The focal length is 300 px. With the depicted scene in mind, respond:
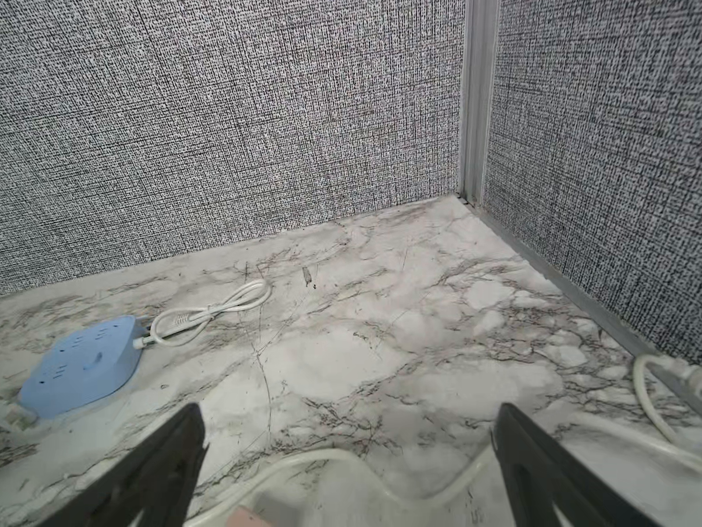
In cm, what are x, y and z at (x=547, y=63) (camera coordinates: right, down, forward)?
(26.2, -24.8, 38.1)

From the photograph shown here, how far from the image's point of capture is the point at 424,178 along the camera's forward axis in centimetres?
52.5

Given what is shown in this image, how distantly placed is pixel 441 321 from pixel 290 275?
9.26 inches

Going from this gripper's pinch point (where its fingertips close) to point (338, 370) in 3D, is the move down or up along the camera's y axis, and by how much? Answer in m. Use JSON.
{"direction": "down", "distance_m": 0.053}

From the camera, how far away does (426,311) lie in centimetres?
34.6

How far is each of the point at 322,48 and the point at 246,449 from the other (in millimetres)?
473

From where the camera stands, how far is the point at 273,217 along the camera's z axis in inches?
20.99

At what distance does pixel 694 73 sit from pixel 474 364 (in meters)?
0.293

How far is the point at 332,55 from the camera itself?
0.427 m

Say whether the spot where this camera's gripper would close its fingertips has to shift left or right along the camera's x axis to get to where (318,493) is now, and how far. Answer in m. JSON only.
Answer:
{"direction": "left", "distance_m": 0.025}

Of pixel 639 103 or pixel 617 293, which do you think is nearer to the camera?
pixel 639 103

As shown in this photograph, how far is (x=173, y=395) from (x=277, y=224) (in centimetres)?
30.5

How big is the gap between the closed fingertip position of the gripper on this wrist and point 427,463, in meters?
0.168

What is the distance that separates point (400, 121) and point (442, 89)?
78mm

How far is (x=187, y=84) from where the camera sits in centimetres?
42.6

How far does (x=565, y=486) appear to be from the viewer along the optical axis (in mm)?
67

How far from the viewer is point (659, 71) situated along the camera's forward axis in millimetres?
261

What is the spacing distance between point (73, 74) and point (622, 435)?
0.719 m

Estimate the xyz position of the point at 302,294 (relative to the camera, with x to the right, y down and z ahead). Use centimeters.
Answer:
(-6.8, 3.9, 41.1)

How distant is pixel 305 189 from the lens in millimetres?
514

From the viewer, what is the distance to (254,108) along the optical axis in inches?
17.71

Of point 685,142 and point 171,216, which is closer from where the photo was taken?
point 685,142

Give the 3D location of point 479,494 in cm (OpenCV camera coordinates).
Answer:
(8.9, 14.8, 20.5)

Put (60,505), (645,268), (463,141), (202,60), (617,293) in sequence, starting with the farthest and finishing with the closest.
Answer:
1. (463,141)
2. (202,60)
3. (617,293)
4. (645,268)
5. (60,505)

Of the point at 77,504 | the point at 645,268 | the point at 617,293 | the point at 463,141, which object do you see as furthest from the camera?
the point at 463,141

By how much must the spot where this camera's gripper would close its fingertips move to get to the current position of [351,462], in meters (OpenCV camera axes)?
(-0.001, 0.097, 0.138)

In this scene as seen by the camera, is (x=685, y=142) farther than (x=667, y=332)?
No
